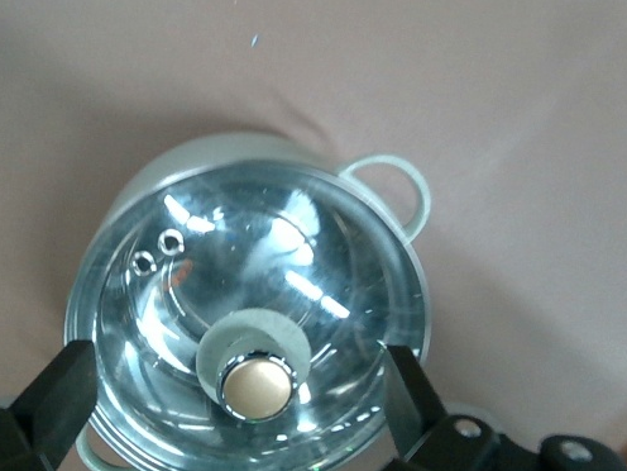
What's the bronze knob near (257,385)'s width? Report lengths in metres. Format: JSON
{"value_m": 0.038}
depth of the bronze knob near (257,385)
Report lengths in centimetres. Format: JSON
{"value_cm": 26.4}
